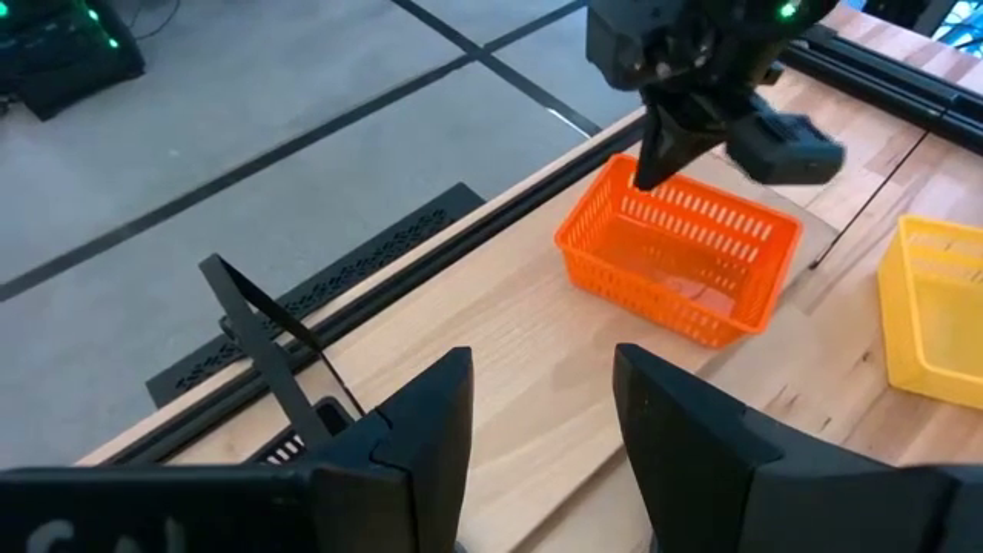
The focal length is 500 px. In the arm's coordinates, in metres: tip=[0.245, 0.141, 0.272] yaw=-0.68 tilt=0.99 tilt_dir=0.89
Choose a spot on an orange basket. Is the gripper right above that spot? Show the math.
Orange basket: pixel (678, 251)
Going straight down, the gripper lands at: (513, 549)
Error right in the picture ≈ 0.146 m
Error up in the picture ≈ 0.227 m
Picture right, in the arm's axes = (cos(yaw), sin(yaw)) = (cos(-0.68), sin(-0.68)) = (0.778, -0.629)
Picture up, in the arm's axes = (-sin(yaw), cos(yaw)) = (0.629, 0.778)
Move = error right × picture right + error up × picture up = 0.146 × (0.778, -0.629) + 0.227 × (0.629, 0.778) = (0.256, 0.085) m
Goal = tip + move = (0.245, 0.141) + (0.256, 0.085) = (0.501, 0.226) m
Length of the move = √(0.256² + 0.085²) = 0.270 m
Lined up (within 0.02 m)? 0.270 ≥ 0.02, so no
